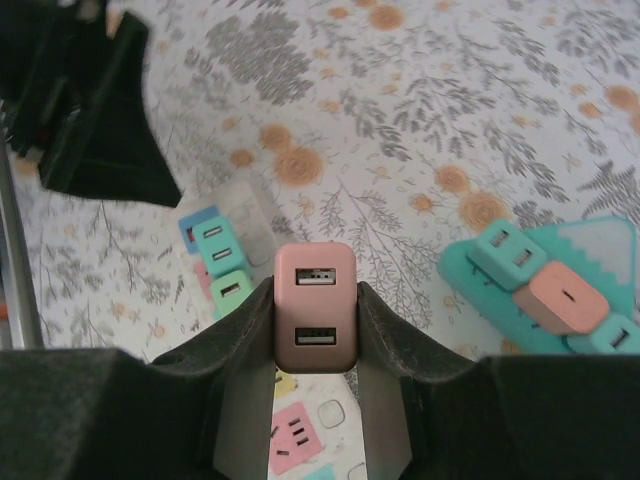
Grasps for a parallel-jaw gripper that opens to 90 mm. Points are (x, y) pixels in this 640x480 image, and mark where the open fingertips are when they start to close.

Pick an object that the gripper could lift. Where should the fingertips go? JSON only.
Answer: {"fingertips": [[202, 283], [266, 258]]}

